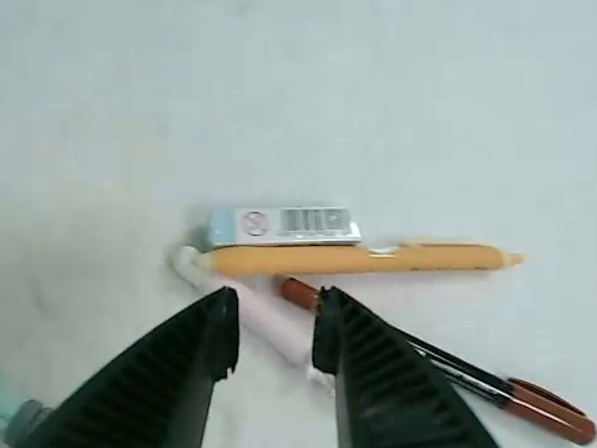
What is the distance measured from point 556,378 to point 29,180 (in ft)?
0.870

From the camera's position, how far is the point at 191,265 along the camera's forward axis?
24.1 centimetres

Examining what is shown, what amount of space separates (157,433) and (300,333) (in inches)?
6.09

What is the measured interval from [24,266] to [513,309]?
0.232m

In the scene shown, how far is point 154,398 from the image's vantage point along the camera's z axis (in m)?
0.098

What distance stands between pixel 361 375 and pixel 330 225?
154mm

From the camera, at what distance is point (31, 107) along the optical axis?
259mm

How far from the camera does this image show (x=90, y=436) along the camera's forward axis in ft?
0.290

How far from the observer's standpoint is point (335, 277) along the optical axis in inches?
10.61

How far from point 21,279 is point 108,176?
59 millimetres

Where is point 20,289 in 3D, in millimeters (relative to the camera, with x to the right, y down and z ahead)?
(-113, 27, 228)

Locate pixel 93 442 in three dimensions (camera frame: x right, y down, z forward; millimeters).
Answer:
(-32, 34, 87)

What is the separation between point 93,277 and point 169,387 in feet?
0.494

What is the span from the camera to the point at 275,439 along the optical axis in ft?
0.775

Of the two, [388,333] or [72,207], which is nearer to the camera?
[388,333]

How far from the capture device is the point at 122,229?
0.822 ft

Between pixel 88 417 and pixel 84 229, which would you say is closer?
pixel 88 417

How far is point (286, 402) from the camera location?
9.59 inches

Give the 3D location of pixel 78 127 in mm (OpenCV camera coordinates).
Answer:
(-102, -45, 262)

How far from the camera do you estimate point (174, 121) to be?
283 mm

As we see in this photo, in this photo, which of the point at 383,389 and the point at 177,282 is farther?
the point at 177,282
